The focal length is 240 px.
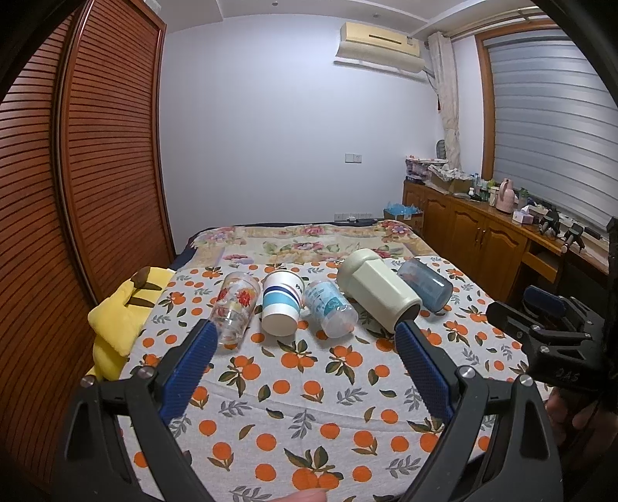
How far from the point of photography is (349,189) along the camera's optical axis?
2.292 metres

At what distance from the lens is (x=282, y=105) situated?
72.36 inches

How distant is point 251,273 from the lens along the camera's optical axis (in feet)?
1.631

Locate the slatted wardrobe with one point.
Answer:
(97, 155)

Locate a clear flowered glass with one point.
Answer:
[236,307]

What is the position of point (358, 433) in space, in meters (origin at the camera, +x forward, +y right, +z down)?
(0.197, 0.054, 0.189)

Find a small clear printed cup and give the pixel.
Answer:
(330, 309)

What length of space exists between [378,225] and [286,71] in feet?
5.375

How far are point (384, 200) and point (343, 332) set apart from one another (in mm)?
2310

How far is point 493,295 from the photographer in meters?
1.231

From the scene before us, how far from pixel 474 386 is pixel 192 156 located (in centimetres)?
237.0

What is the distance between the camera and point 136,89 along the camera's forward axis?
2.204ft

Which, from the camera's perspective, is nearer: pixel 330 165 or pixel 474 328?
pixel 474 328

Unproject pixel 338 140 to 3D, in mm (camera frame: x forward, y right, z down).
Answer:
(2061, 299, -1106)

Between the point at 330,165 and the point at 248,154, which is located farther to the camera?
the point at 330,165

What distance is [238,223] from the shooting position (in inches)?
88.83

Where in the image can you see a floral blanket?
(301, 239)

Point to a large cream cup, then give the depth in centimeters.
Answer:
(377,295), 33.3 centimeters

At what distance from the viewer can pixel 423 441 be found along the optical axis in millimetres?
175

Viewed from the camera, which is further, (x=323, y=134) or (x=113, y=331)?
(x=323, y=134)

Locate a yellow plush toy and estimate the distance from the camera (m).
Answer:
(124, 313), 0.439 m

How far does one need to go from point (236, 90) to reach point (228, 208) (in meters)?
1.154

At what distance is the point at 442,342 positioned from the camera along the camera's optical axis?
1.028ft
